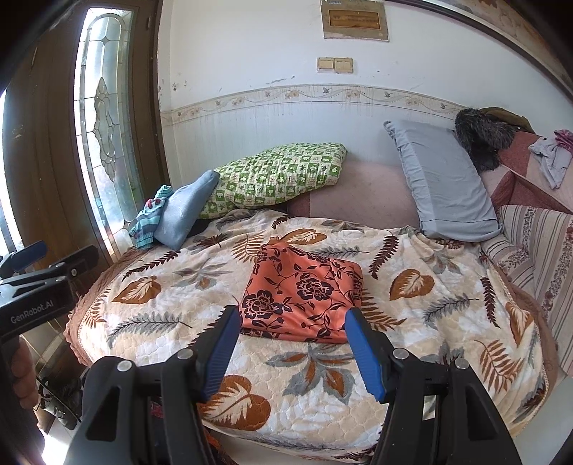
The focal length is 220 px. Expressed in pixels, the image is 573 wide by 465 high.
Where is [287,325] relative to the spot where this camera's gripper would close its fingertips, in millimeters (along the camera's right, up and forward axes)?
(-7, -95, 250)

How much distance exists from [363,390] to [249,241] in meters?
0.56

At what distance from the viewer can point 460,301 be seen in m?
0.44

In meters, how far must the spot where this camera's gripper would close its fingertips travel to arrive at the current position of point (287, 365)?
0.28

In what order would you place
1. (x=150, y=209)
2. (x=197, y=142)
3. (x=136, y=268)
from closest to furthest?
(x=136, y=268) → (x=150, y=209) → (x=197, y=142)

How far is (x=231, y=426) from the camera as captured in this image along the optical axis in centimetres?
28.1

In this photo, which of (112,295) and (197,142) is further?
(197,142)

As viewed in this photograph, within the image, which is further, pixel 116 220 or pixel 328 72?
pixel 116 220

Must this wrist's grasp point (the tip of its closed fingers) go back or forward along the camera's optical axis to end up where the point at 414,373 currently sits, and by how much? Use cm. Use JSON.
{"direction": "back", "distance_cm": 6.5}

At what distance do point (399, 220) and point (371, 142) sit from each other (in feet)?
1.42

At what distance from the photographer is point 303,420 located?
271mm

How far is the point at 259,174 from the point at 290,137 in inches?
15.22

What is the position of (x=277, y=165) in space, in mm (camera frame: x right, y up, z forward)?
(-50, 326, 784)

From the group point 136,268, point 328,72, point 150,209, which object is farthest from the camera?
point 328,72

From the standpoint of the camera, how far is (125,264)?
609 mm

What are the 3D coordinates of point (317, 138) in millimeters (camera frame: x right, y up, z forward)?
(130, 557, 982)

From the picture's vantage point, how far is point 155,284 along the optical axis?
0.51 meters

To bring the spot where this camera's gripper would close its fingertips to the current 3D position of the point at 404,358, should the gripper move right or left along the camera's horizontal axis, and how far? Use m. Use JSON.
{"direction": "right", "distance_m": 0.045}

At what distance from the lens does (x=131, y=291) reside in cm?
48.9

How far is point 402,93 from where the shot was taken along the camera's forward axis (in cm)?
74.4

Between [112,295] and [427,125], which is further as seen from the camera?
[427,125]

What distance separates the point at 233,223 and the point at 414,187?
68.7 cm

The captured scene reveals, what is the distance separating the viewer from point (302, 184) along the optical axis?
0.77m

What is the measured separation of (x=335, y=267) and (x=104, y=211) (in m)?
1.10

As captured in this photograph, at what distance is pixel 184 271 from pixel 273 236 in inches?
12.42

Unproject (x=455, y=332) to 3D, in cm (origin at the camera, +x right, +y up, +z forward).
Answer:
(36.5, -17.9, 36.2)

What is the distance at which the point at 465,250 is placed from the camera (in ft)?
1.99
